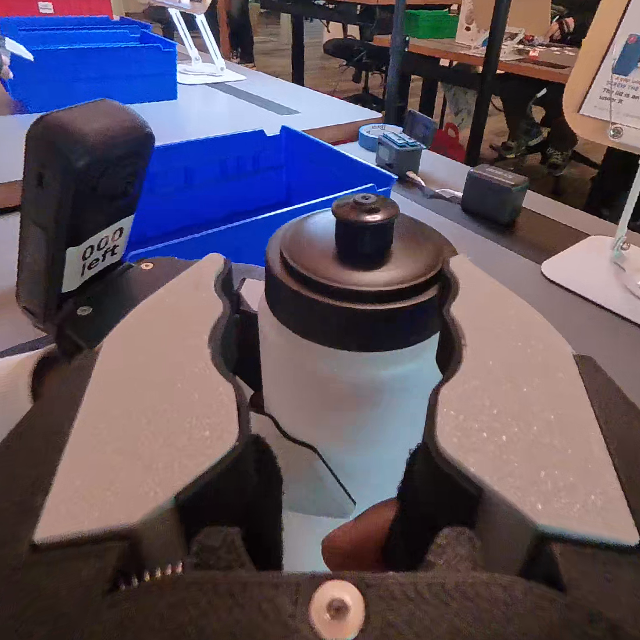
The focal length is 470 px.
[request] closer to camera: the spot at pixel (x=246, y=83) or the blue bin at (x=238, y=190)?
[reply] The blue bin at (x=238, y=190)
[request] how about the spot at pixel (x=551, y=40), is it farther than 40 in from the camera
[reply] Yes
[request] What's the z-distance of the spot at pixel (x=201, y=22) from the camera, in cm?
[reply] Around 99.6 cm
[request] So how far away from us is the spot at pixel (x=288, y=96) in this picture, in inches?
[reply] Around 38.9 in
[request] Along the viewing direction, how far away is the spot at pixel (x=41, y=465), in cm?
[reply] Around 7.2 cm
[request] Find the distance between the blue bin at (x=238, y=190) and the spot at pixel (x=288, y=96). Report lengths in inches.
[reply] Around 20.1 in
